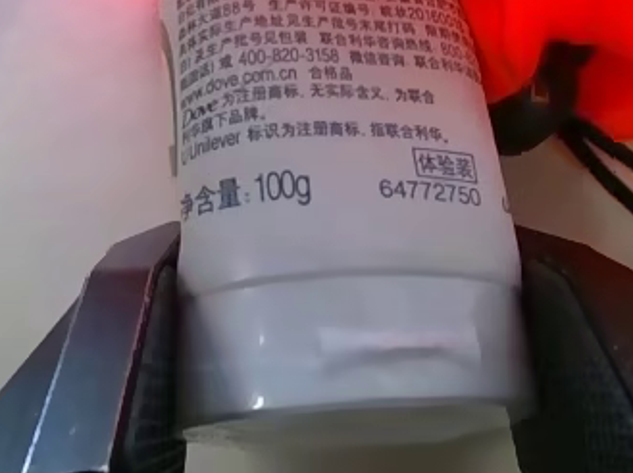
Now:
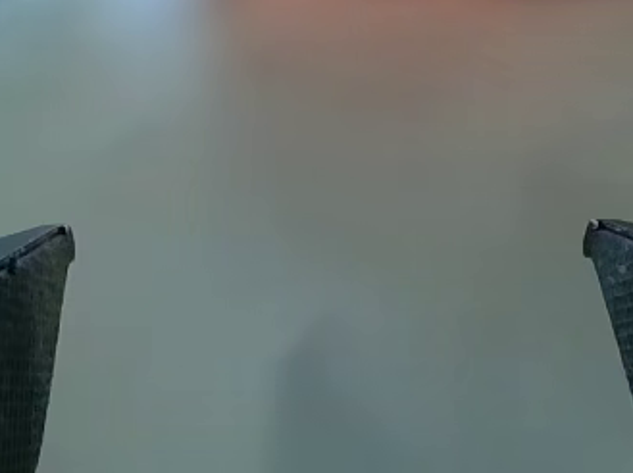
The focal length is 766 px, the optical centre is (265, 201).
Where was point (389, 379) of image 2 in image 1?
out of view
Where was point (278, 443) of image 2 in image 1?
out of view
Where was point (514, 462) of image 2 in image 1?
out of view
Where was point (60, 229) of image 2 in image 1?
on the gripper
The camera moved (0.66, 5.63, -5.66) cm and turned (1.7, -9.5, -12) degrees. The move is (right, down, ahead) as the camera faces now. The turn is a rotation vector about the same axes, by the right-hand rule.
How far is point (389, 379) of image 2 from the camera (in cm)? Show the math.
Match in image 1: out of view, so can't triangulate
Estimated depth ~ 12.2 cm
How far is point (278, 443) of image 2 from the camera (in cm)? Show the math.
Match in image 1: out of view, so can't triangulate
Estimated depth ~ 12.2 cm
